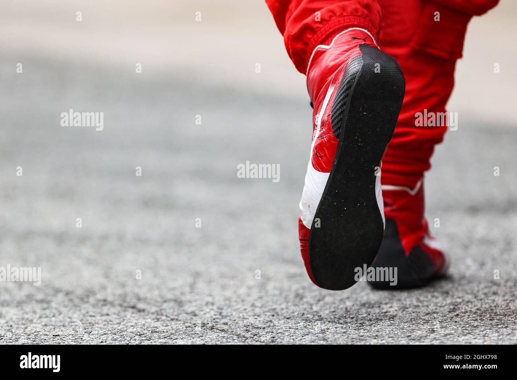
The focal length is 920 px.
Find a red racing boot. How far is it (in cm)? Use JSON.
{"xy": [348, 156], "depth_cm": 101.0}
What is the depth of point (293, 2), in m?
1.115
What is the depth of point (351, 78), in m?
0.989
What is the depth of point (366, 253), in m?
1.038
